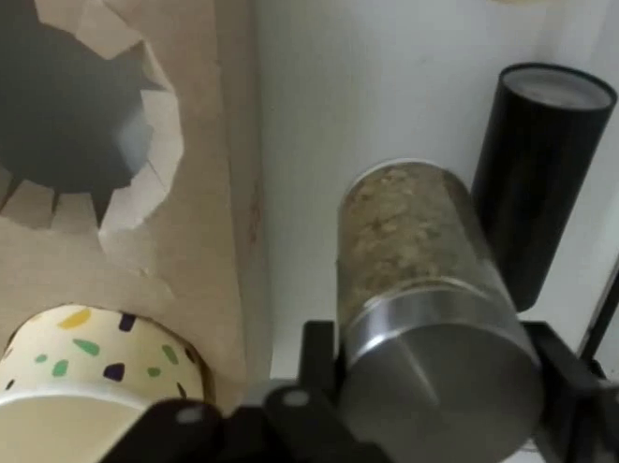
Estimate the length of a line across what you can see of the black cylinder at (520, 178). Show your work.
Real size ≈ 3.9 cm
Opposite edges: (479, 162), (575, 201)
Size in pixels = √((575 - 479)² + (201 - 162)²) = 104 px
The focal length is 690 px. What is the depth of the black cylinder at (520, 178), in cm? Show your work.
Depth = focal length × real size / size in pixels = 690 × 3.9 / 104 = 25.9 cm
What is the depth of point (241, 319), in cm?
23.9
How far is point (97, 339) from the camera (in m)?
0.228
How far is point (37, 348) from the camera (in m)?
0.226
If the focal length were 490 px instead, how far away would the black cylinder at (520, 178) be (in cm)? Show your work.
Depth = focal length × real size / size in pixels = 490 × 3.9 / 104 = 18.4 cm
